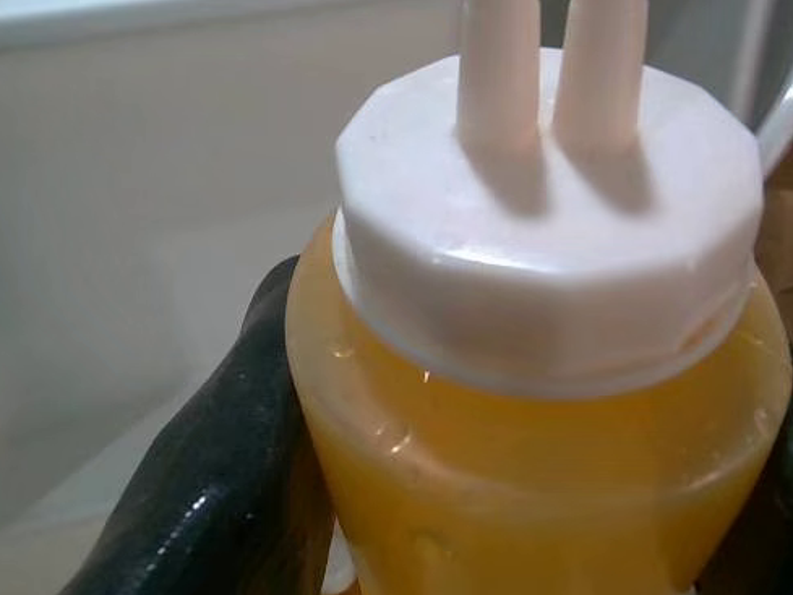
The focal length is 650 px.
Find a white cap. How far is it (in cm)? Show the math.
Position in the image: (459, 218)
Edges: (340, 212), (757, 225)
Size in pixels = sqrt((757 - 340)**2 + (225 - 212)**2) = 417 px
Real size ~ 3.7 cm
Distance from the camera = focal length * real size / size in pixels = 650 * 3.7 / 417 = 5.8 cm
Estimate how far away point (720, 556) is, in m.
0.07
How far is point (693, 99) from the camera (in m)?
0.07
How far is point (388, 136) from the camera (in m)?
0.06
